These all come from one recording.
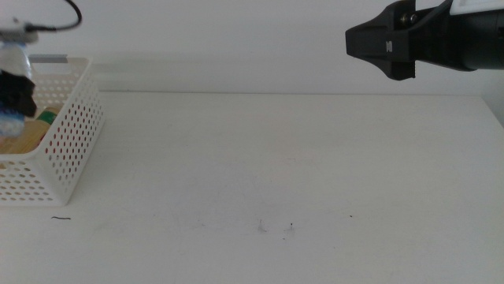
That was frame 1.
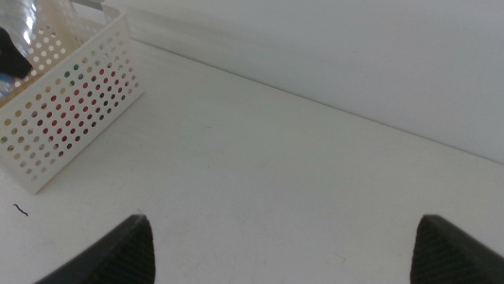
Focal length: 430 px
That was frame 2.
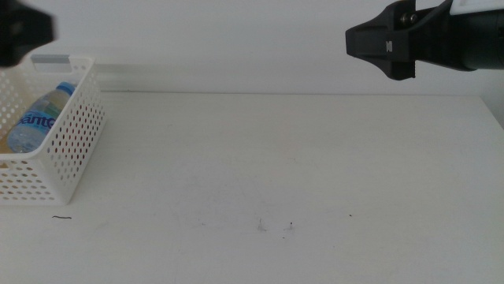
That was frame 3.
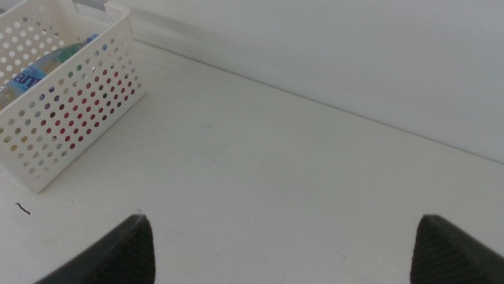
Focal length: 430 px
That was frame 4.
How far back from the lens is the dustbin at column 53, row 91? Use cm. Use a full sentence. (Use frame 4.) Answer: The estimated depth of the dustbin at column 53, row 91 from the camera is 53 cm.
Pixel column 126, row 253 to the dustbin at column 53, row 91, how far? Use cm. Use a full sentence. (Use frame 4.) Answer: The estimated distance from the dustbin at column 53, row 91 to pixel column 126, row 253 is 49 cm.
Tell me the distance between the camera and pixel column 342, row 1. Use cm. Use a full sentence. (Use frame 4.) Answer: From the lens, pixel column 342, row 1 is about 50 cm away.
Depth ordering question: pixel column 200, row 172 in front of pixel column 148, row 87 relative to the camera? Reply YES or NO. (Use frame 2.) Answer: YES.
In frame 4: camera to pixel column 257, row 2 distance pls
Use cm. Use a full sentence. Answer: By my estimate, pixel column 257, row 2 is 57 cm from the camera.
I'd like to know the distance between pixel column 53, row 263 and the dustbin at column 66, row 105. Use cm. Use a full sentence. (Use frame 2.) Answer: A straight line from pixel column 53, row 263 to the dustbin at column 66, row 105 would be 20 cm long.
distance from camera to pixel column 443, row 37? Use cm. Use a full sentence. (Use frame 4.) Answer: The distance from the camera to pixel column 443, row 37 is 47 cm.
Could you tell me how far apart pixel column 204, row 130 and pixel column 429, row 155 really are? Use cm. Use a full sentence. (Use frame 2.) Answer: Between pixel column 204, row 130 and pixel column 429, row 155, the distance is 31 cm.
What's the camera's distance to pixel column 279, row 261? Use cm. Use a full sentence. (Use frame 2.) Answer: Pixel column 279, row 261 has a depth from the camera of 48 cm.
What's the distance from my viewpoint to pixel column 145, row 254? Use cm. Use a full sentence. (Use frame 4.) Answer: Along the camera's viewing axis, pixel column 145, row 254 is 11 cm out.
